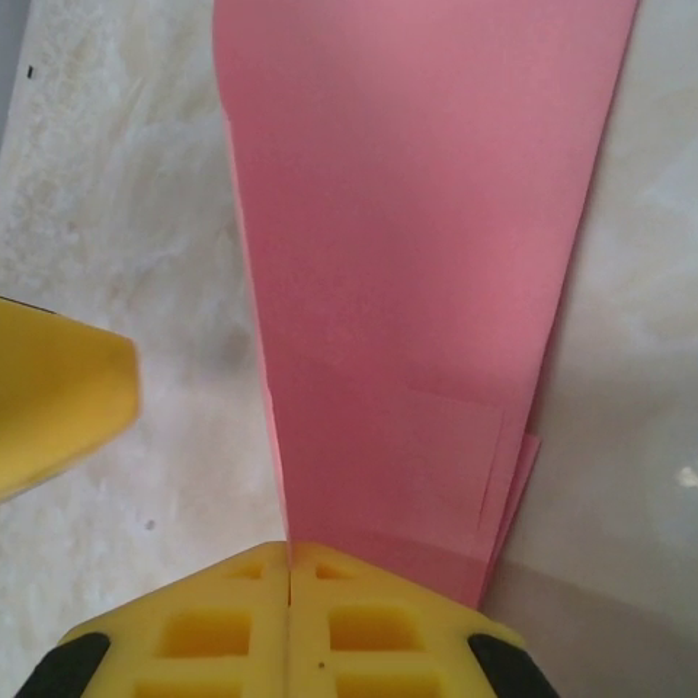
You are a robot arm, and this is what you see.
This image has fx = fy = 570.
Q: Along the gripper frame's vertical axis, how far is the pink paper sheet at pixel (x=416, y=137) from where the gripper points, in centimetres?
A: Move the gripper 6.1 cm up.
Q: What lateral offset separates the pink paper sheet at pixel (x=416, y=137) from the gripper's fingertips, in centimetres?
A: It comes to 2.7 cm right.
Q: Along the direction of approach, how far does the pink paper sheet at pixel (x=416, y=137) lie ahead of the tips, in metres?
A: Approximately 0.063 m.
